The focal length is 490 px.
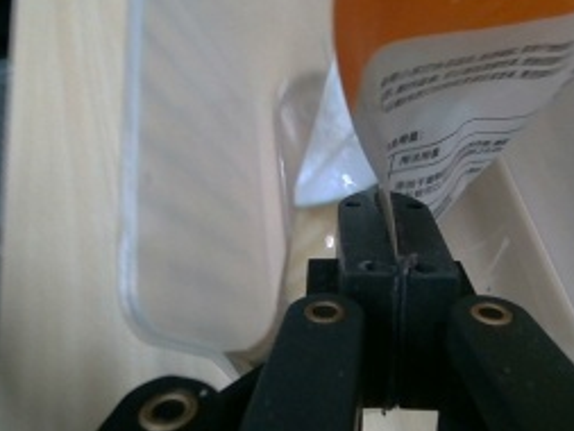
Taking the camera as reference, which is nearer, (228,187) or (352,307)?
(352,307)

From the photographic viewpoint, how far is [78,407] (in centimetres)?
18.9

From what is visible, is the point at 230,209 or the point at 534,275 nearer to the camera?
the point at 534,275

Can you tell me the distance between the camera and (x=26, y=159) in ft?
0.768

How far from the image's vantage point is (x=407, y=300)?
0.251 ft

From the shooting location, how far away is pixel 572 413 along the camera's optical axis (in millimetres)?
50

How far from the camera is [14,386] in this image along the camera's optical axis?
0.198m

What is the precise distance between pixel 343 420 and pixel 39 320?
18.5 cm

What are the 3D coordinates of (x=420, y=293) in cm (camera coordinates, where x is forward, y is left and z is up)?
(7.6, -2.1, -1.2)

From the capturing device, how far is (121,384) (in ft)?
0.618

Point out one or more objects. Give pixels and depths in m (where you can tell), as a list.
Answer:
- tray [189, 150]: 0.215 m
- pouch [482, 48]

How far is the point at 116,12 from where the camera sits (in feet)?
0.825

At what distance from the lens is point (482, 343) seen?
0.063 metres

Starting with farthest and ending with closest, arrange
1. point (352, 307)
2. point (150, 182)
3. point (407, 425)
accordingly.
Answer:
1. point (150, 182)
2. point (407, 425)
3. point (352, 307)

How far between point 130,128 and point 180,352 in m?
0.103

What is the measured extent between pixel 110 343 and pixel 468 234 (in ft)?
0.462

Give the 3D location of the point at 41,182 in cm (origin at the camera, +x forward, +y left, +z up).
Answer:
(22.8, 10.9, 1.5)

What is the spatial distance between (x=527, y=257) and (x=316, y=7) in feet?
0.476
